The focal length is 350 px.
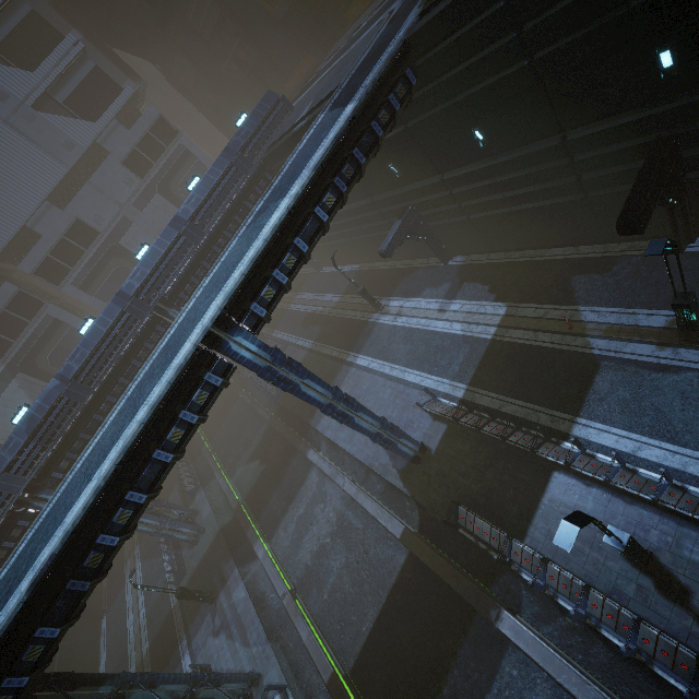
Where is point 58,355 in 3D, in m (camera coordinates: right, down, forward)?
(-33.57, 0.69, 40.31)

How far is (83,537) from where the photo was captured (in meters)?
9.57

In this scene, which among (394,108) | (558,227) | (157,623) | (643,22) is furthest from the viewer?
(157,623)

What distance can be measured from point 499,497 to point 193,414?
11843 millimetres

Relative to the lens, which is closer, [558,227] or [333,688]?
[333,688]

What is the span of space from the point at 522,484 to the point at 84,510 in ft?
47.1

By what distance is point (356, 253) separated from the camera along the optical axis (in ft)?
104

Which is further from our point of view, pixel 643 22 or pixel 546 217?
pixel 546 217

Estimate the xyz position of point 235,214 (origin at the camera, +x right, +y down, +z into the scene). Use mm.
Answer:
(-8307, -9817, 25438)

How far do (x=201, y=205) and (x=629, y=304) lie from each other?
956 inches

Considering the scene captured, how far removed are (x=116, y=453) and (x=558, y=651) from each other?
1485cm

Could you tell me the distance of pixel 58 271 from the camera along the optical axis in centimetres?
3941

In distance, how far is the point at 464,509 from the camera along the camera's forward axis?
13.8 meters

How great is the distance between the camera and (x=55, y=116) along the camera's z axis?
37.1 meters

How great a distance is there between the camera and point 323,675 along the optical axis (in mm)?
15391

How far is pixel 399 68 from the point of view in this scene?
12836 millimetres

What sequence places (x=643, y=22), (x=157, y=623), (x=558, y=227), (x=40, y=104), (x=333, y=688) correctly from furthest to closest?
1. (x=40, y=104)
2. (x=157, y=623)
3. (x=558, y=227)
4. (x=333, y=688)
5. (x=643, y=22)

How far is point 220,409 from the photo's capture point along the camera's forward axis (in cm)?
4059

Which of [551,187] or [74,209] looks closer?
[551,187]

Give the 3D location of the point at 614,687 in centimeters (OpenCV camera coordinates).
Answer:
(764, 975, 1009)

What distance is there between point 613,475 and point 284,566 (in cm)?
1839

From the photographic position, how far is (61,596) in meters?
9.73

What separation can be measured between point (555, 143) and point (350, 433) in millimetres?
17405
